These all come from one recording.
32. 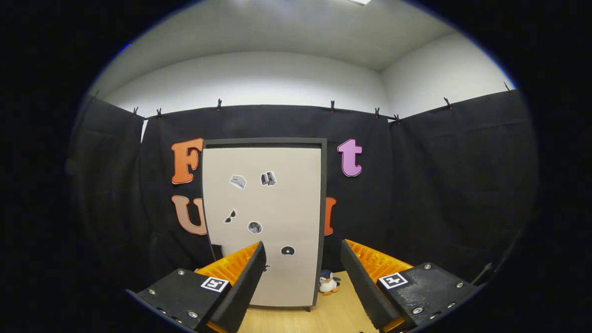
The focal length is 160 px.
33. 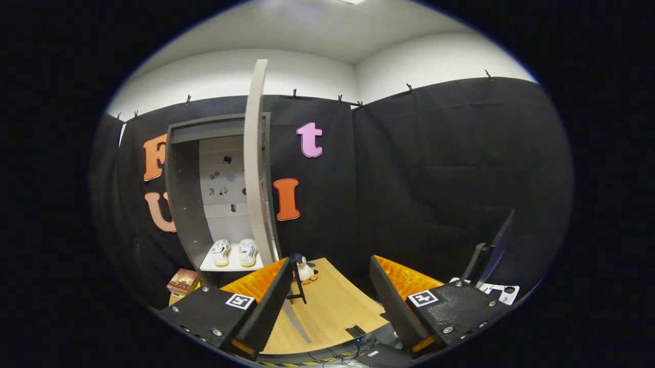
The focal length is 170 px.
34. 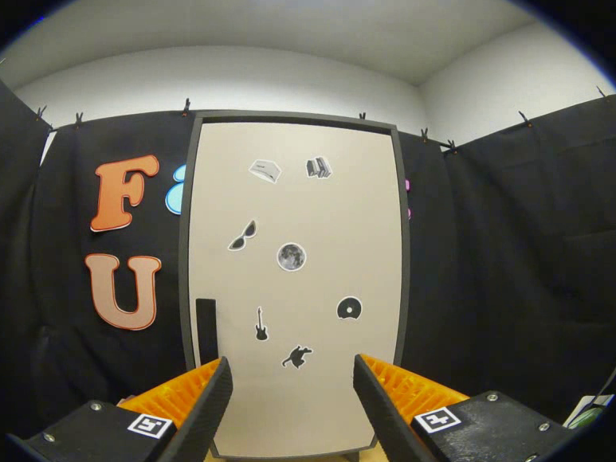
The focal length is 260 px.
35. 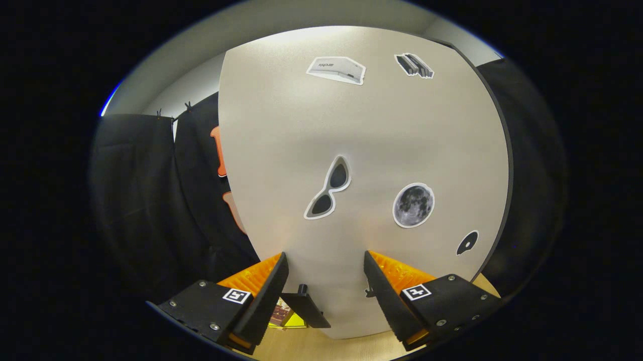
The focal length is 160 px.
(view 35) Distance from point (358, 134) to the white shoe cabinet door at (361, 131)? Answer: approximately 0.4cm
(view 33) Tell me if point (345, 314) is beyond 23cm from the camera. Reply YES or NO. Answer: YES
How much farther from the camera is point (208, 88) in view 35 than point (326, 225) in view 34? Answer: 31.0cm
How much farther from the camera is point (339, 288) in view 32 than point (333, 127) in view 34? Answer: 24.2cm
